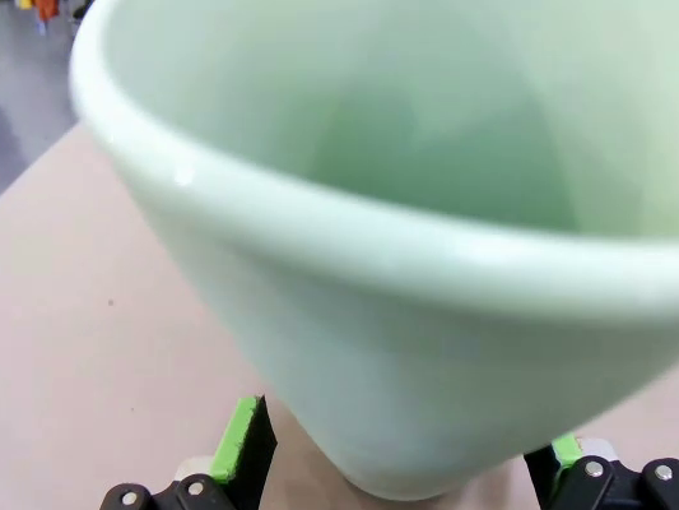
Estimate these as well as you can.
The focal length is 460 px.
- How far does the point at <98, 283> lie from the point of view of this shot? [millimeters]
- It's 207 mm away.
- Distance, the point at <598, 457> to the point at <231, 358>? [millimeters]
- Somewhere around 142 mm.
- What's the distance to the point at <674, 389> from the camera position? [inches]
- It's about 6.5 in away.
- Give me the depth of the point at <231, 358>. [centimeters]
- About 18.3 cm from the camera.
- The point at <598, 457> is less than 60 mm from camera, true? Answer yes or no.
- No
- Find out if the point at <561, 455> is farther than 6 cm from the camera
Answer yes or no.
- Yes
